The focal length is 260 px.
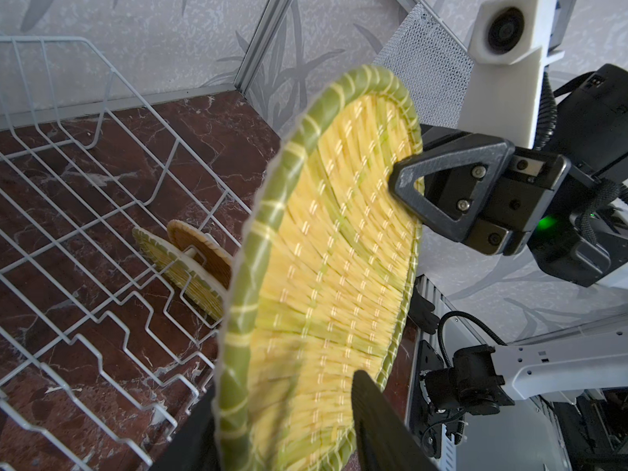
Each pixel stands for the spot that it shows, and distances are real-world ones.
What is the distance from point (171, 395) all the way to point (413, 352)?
48.7cm

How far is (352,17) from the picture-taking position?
58.7cm

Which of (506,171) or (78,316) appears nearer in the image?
(506,171)

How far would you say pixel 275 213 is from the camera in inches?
2.44

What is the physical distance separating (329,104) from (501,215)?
0.548 feet

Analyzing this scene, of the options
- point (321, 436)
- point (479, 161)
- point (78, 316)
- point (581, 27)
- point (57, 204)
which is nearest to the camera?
point (321, 436)

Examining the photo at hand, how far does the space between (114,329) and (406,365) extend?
520 millimetres

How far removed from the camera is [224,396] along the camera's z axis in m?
0.060

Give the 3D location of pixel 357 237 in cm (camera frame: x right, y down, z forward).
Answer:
(2.3, 0.1, 14.4)

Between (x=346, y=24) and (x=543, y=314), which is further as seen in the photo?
(x=543, y=314)

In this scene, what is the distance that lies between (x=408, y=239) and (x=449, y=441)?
52.8 cm

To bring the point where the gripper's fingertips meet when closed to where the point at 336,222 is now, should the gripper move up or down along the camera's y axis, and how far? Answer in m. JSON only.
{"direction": "up", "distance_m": 0.056}

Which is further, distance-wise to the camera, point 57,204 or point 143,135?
point 143,135

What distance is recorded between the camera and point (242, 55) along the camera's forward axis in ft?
2.199

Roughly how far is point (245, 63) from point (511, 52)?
687 millimetres

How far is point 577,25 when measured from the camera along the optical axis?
18.98 inches

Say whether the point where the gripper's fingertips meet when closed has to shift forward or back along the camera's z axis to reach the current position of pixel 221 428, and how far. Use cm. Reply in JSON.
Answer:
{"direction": "back", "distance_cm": 3.4}

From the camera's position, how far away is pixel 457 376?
0.486m

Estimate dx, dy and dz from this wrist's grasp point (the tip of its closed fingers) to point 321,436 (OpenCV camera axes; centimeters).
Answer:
(1.1, 4.6, 4.2)

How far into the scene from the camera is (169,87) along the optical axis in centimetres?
54.5

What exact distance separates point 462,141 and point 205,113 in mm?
541

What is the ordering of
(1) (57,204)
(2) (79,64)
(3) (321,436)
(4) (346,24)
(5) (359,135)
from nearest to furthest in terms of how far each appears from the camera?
(5) (359,135), (3) (321,436), (1) (57,204), (2) (79,64), (4) (346,24)

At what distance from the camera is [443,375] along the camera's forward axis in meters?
0.520

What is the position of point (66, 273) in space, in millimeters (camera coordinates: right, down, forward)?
(-278, 40, 274)

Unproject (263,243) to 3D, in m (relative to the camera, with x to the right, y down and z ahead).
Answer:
(-0.012, 0.002, 0.061)

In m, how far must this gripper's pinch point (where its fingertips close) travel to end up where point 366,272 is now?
0.080

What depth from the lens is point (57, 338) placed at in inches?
9.56
